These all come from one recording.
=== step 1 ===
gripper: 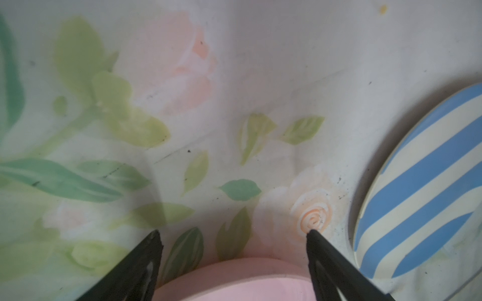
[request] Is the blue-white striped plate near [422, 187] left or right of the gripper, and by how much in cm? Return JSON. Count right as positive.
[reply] {"right_cm": 18.5}
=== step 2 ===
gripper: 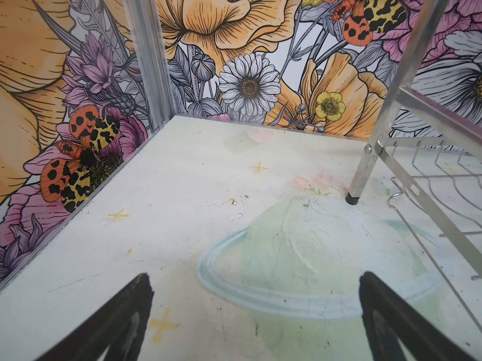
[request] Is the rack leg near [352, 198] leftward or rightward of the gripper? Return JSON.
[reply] {"result": "right"}
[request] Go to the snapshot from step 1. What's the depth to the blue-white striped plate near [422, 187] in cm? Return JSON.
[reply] {"result_cm": 16.7}
